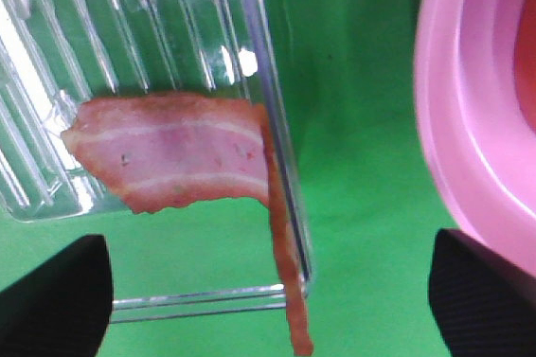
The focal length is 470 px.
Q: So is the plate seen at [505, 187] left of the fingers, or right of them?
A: right
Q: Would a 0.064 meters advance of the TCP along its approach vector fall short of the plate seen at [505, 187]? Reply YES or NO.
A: NO
